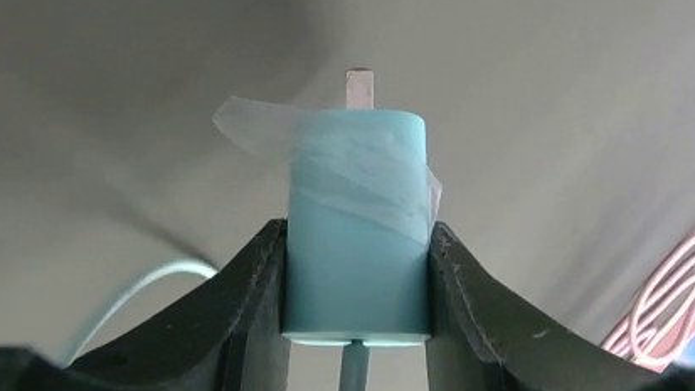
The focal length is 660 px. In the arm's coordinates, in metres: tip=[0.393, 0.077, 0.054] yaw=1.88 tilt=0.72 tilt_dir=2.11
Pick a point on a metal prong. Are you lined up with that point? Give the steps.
Metal prong: pixel (357, 80)
Where the gripper would land if lowered straight down: (263, 153)
Error right in the image ~ 0.013 m
Error up in the image ~ 0.030 m
Image right, in the arm's axes = (cos(yaw), sin(yaw)) = (cos(1.88), sin(1.88)) = (-0.304, 0.953)
Image up, in the arm's axes = (-sin(yaw), cos(yaw)) = (-0.953, -0.304)
Move = error right * image right + error up * image up = 0.013 * (-0.304, 0.953) + 0.030 * (-0.953, -0.304) = (-0.033, 0.003) m
Goal = tip + move = (0.393, 0.077) + (-0.033, 0.003) = (0.360, 0.080) m
Length of the move = sqrt((-0.033)**2 + 0.003**2) = 0.033 m
Lined up (within 0.02 m)? 0.033 >= 0.02, so no
